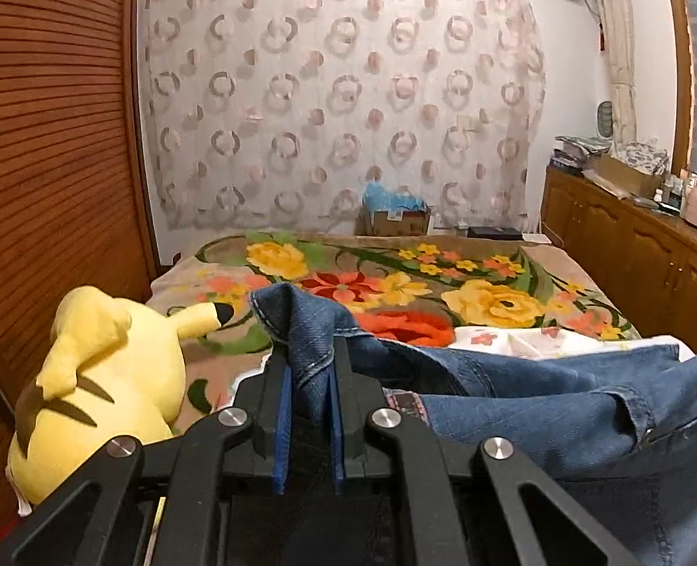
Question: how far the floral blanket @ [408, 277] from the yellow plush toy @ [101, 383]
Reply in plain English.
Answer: That's roughly 881 millimeters.

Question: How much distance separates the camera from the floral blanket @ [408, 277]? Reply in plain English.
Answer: I'd estimate 1096 millimeters.

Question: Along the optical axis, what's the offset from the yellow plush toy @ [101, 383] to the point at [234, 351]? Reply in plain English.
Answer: by 324 millimeters

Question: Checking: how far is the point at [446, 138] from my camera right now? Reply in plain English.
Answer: Roughly 1806 millimeters.

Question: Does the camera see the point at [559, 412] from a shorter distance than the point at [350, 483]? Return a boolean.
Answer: False

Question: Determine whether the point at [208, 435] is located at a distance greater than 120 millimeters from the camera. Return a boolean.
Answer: False

